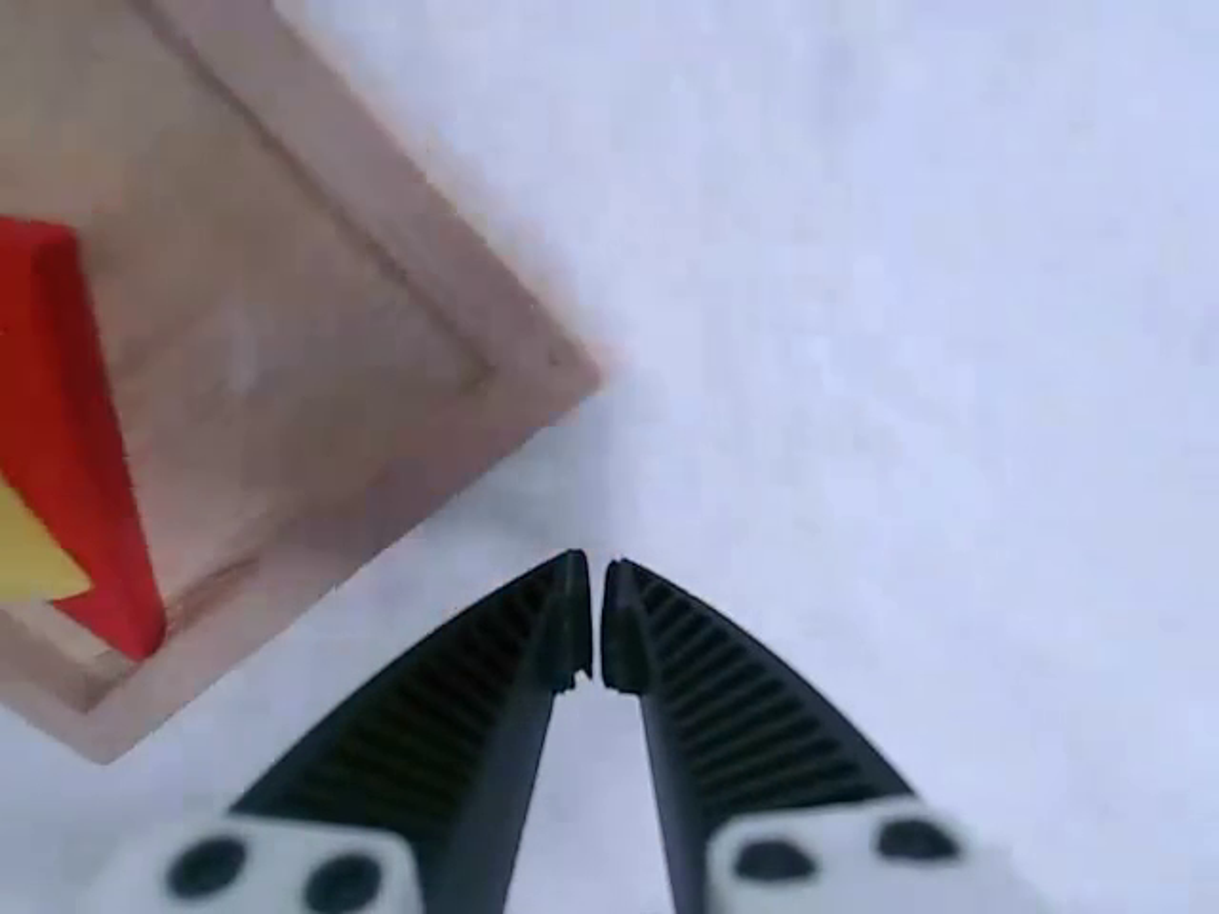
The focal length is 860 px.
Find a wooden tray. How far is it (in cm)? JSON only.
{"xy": [328, 357], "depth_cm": 11.8}
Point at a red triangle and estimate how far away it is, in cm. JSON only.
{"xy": [61, 438], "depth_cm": 12.0}
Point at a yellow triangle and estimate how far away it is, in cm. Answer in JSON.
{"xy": [35, 570], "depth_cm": 13.2}
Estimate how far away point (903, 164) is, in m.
0.10
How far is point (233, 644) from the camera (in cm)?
14.6
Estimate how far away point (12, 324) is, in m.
0.11
